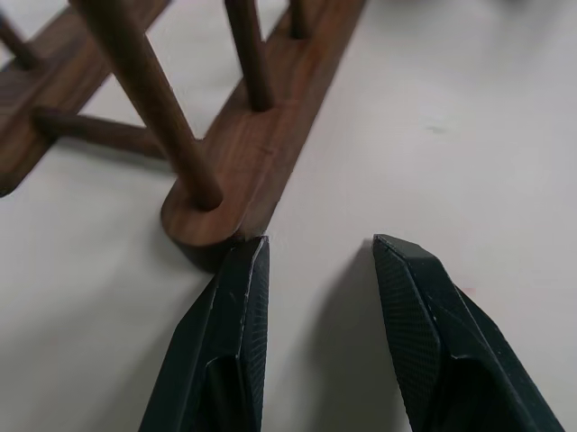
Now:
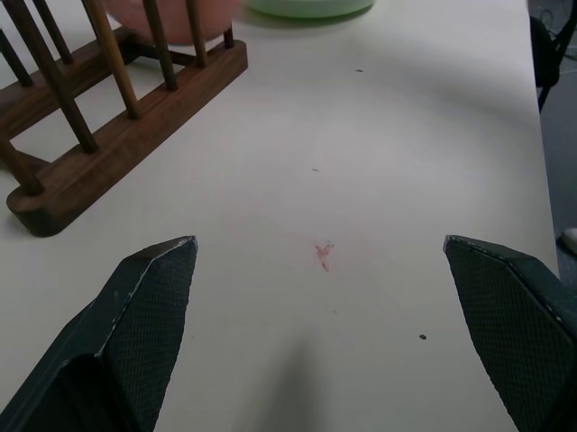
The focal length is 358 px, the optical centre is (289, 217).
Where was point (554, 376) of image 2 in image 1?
on the gripper
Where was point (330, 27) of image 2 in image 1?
out of view
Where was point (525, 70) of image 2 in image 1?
out of view
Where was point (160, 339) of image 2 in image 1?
on the gripper
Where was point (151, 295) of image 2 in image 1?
on the gripper
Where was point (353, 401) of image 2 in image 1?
out of view
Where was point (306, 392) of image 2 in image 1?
out of view
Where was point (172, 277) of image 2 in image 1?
on the gripper
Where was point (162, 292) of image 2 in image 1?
on the gripper
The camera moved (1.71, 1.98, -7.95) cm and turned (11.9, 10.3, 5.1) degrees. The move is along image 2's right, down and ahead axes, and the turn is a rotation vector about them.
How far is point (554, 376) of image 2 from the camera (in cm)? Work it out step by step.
Match in image 1: it moves with the camera, so can't triangulate
Depth by eye ≈ 6.0 cm
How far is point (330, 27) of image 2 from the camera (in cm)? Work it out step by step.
Match in image 1: out of view, so can't triangulate
Depth by eye ≈ 35.4 cm
